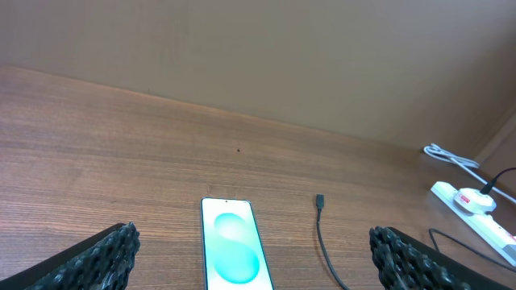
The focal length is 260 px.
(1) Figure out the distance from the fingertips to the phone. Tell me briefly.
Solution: The gap is 20.9 cm.
